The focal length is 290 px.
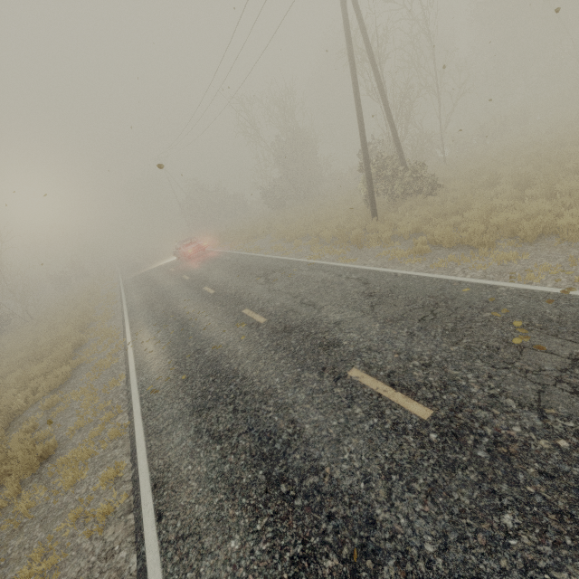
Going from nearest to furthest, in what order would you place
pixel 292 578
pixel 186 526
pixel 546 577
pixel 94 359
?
pixel 546 577 → pixel 292 578 → pixel 186 526 → pixel 94 359

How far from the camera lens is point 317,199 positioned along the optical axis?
25.9 meters

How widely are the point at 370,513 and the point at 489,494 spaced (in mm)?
1175

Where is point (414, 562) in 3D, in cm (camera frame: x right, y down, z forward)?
(112, 243, 258)

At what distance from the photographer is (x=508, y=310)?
500 centimetres

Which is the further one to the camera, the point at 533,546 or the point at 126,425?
the point at 126,425

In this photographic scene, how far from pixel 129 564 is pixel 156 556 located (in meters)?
0.50

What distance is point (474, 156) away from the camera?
18609mm

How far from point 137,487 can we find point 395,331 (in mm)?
5145

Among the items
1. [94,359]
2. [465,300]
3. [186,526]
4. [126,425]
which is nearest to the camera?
[186,526]

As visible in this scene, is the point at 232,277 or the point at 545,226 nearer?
the point at 545,226

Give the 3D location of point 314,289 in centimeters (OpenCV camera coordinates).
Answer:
(75, 1, 876)

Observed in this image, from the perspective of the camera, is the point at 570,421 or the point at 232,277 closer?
the point at 570,421

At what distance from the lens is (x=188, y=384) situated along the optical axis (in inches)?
261

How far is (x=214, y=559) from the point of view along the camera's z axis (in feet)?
10.7

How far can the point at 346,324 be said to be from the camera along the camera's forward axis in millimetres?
6406

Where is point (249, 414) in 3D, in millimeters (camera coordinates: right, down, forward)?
(-697, 2169, 5012)

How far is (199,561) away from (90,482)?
11.0 ft

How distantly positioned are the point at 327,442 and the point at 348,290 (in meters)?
4.59

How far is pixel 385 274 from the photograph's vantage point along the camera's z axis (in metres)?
8.12

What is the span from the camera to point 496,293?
5629 mm

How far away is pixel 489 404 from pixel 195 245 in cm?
2136
